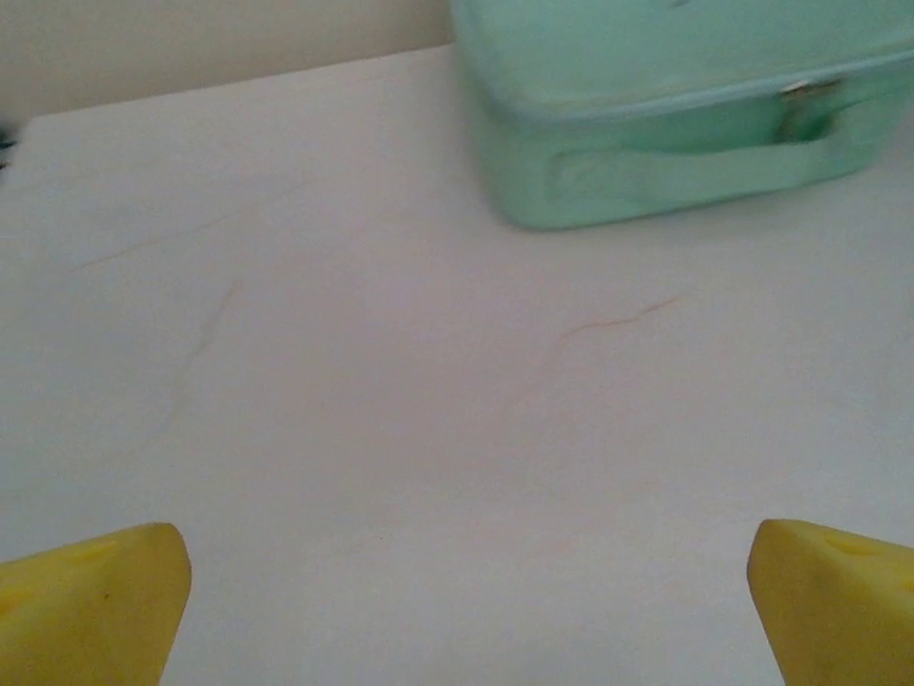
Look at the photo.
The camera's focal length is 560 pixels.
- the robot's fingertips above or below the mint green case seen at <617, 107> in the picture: below
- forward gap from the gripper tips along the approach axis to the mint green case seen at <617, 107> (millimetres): 221
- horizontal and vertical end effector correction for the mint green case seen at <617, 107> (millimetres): 73 to the right, then 57 up
